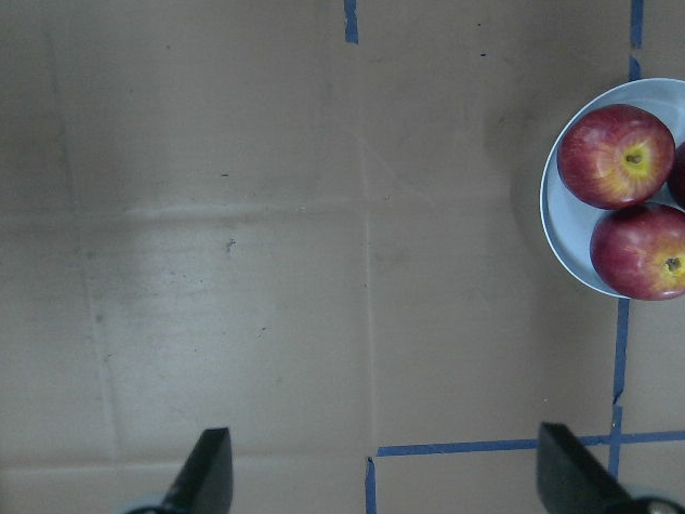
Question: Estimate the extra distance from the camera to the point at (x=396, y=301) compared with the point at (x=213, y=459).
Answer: roughly 0.326 meters

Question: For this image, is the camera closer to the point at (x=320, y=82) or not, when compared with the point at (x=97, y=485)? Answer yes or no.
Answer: yes

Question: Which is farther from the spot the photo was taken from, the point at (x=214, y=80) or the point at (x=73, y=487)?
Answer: the point at (x=73, y=487)

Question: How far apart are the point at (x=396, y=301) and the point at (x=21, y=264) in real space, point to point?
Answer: roughly 0.337 meters

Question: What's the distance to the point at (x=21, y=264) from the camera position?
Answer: roughly 0.447 meters

